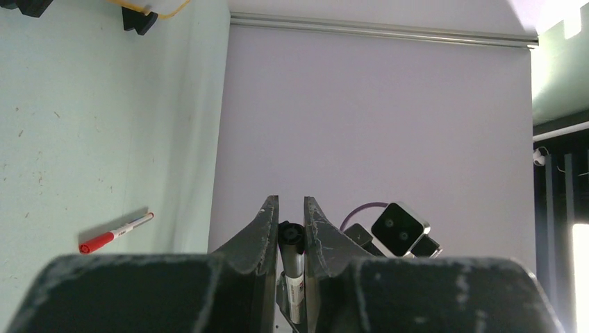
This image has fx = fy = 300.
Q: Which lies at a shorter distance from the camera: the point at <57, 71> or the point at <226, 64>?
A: the point at <57, 71>
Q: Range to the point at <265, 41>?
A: 0.895 meters
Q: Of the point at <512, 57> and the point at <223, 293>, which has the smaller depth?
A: the point at <223, 293>
